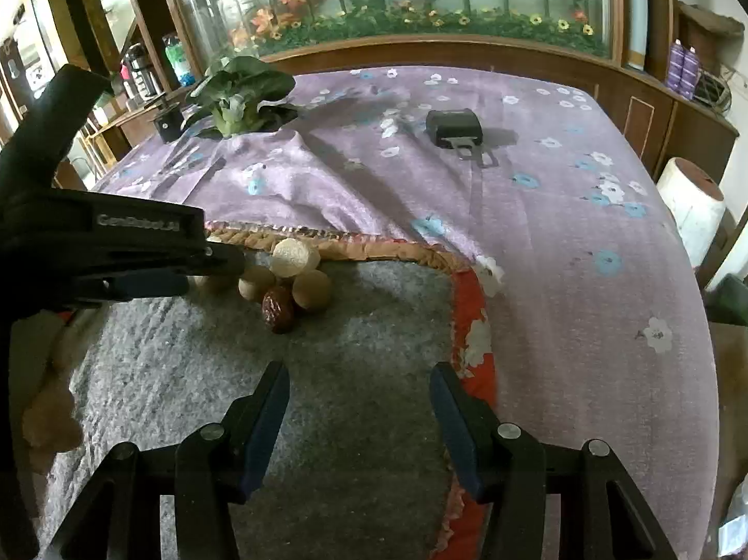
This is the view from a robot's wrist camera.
Sweeping sideways from the photo's centre, which direction gets you to the leafy green plant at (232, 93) before you hit the edge, left or right?
A) left
B) right
A
Should the camera swing left or right to carry the leafy green plant away from the centre of the view?
A) right
B) left
A
